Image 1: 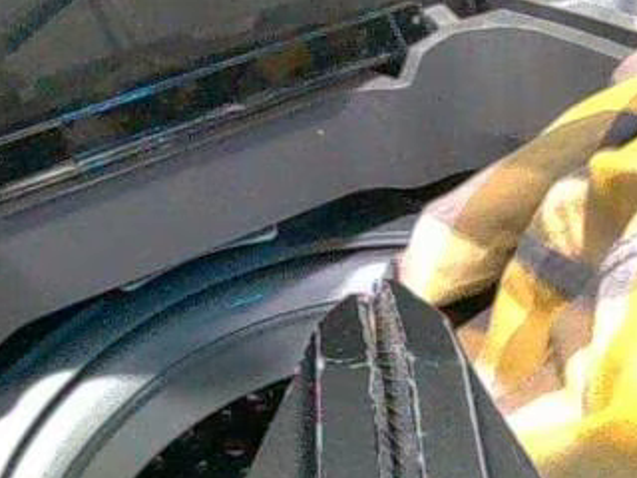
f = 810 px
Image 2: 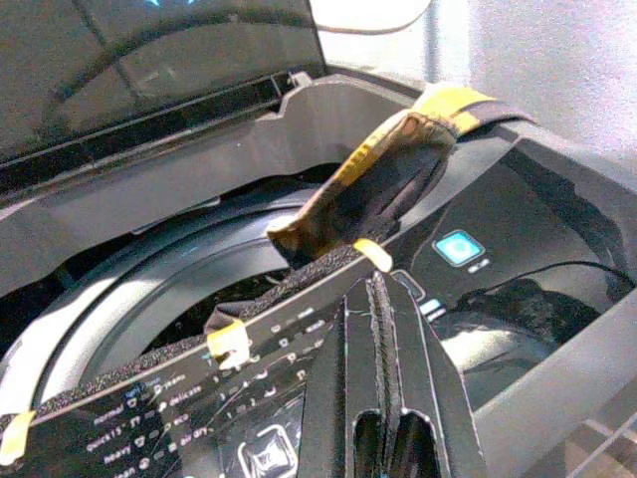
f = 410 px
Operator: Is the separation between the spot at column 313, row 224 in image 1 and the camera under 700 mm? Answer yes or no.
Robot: yes
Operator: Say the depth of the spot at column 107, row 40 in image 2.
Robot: The depth is 364 mm.
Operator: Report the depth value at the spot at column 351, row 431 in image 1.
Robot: 82 mm or so.
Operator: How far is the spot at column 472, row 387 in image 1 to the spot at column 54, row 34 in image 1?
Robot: Looks like 373 mm.
